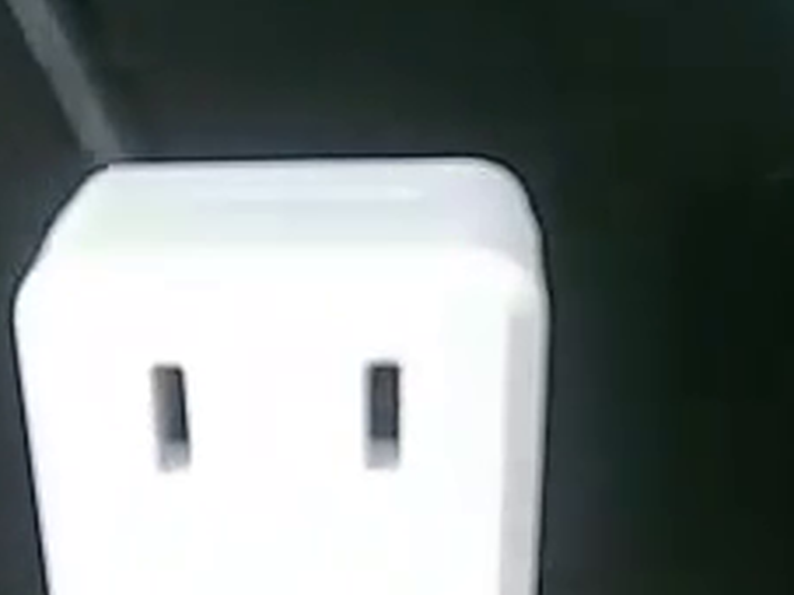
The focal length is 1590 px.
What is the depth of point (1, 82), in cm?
16.8
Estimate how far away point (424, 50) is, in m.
0.16
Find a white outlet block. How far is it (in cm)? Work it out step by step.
Pixel: (281, 358)
Edges: (43, 540), (536, 540)
Span in the image = 536 - 43 = 493 px
Actual span ≈ 3.4 cm
Depth = focal length * actual span / span in the image = 1590 * 3.4 / 493 = 11.0 cm
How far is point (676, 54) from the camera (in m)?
0.16
